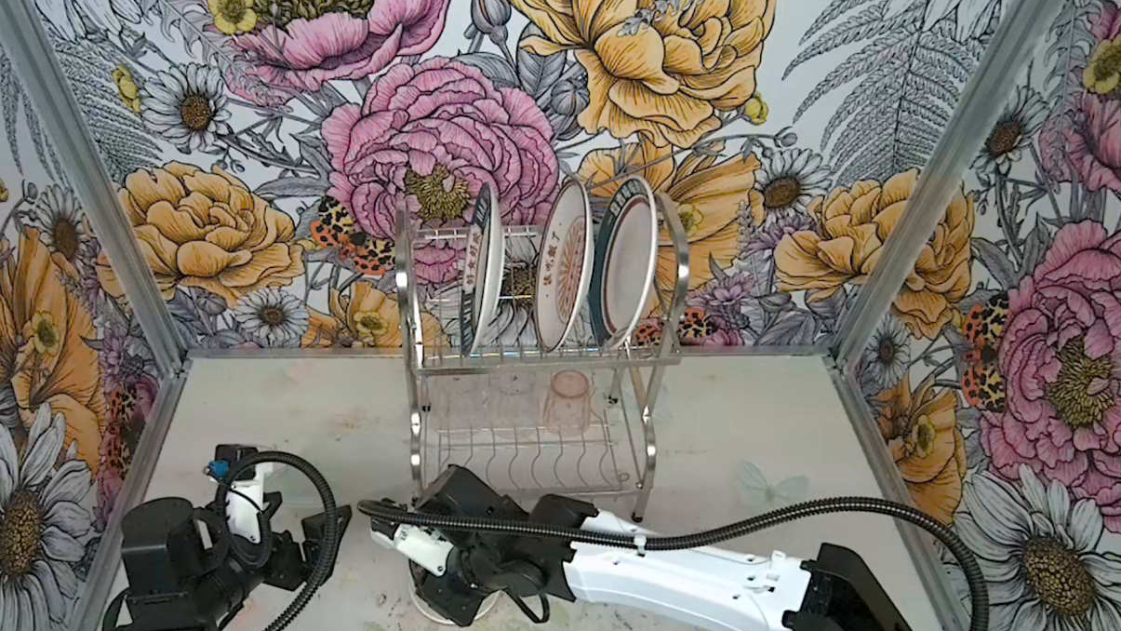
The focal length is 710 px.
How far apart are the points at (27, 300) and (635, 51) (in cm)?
83.4
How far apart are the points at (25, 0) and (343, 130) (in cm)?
39.0
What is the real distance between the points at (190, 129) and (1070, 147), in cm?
110.2
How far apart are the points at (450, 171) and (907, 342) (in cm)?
76.7
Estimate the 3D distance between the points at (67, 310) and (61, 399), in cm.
12.5
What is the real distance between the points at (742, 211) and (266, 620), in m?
0.906
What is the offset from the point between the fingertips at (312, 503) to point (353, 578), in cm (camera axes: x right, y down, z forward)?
0.9, 12.7, 19.3
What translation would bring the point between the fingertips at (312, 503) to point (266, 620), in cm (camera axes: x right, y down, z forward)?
-9.5, 17.1, 14.7
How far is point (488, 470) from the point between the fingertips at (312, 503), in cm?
32.3
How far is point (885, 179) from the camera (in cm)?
104.0
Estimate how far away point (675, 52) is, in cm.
90.7
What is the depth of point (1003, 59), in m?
0.882
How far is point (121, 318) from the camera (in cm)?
112.3
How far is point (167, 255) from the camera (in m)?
1.136
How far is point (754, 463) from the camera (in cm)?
109.8
